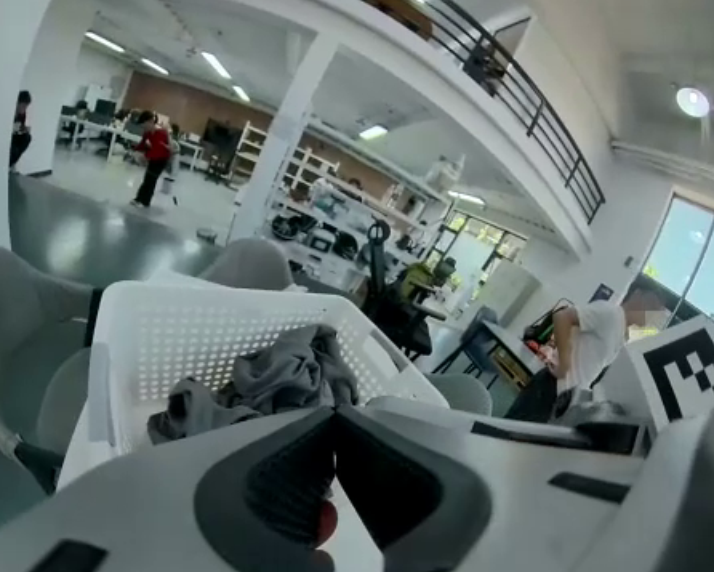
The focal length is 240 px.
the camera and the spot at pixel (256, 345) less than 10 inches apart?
no

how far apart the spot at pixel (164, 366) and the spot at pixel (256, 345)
5.5 inches

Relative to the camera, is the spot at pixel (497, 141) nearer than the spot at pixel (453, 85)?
no

